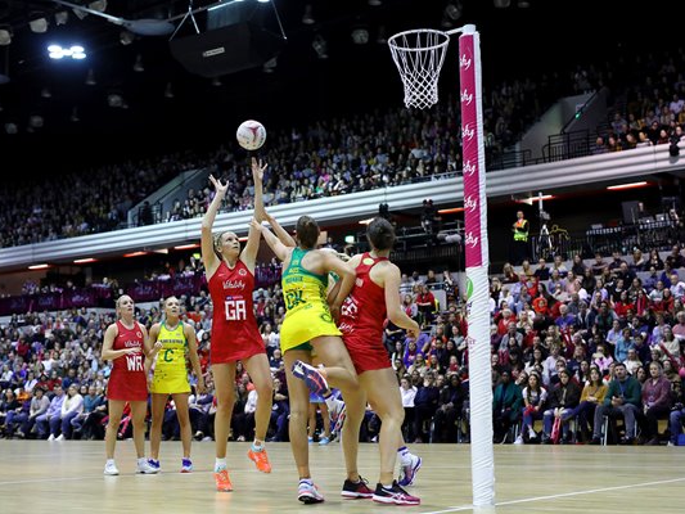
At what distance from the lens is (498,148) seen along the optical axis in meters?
30.3

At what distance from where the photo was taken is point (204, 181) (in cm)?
3910

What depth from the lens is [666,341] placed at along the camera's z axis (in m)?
16.9

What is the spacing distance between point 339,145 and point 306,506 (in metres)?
29.5

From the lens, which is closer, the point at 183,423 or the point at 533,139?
the point at 183,423

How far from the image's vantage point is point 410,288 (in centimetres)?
2439

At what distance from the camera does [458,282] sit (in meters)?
24.6

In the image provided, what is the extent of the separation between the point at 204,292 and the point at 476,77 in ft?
80.7

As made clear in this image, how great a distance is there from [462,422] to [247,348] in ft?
31.8

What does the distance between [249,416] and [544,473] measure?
11.3 metres

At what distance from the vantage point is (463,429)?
57.8 ft

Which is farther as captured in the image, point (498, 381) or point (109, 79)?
point (109, 79)

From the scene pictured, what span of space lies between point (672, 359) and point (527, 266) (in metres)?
6.63

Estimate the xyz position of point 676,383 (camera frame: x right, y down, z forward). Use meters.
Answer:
(5.28, 2.00, 15.36)

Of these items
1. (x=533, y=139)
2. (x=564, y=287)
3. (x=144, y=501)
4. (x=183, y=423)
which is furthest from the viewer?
(x=533, y=139)

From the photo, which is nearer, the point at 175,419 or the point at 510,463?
the point at 510,463

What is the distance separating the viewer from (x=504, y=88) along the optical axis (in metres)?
33.3

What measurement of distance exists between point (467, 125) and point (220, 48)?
17.6m

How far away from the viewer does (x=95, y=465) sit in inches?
469

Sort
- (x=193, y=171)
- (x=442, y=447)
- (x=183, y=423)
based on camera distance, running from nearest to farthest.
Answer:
1. (x=183, y=423)
2. (x=442, y=447)
3. (x=193, y=171)

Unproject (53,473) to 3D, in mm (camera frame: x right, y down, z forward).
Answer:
(-3136, 2349, 10434)

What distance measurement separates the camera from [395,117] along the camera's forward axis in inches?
1357

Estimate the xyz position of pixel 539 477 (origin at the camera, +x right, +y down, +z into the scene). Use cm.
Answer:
(177, 199, 875)
